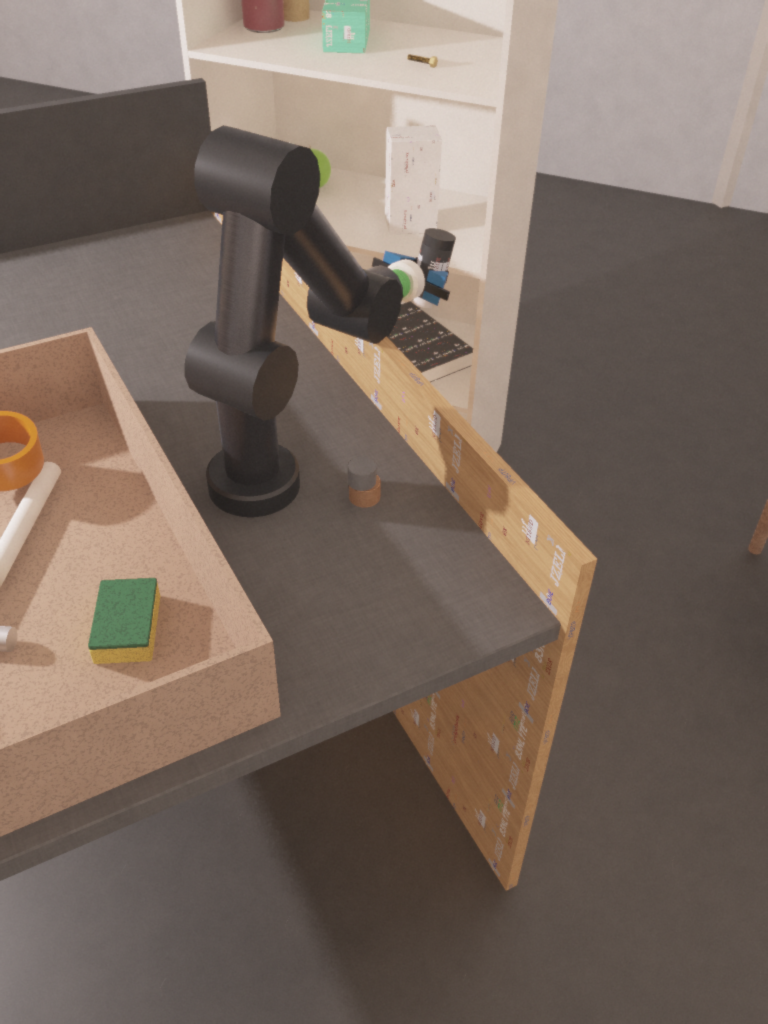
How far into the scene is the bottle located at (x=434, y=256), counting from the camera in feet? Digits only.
4.5

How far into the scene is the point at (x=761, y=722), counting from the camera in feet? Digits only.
5.6

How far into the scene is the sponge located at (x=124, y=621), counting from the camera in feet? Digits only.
3.3

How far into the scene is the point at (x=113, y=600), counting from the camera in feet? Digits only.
3.3

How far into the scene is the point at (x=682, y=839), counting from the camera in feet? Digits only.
5.1

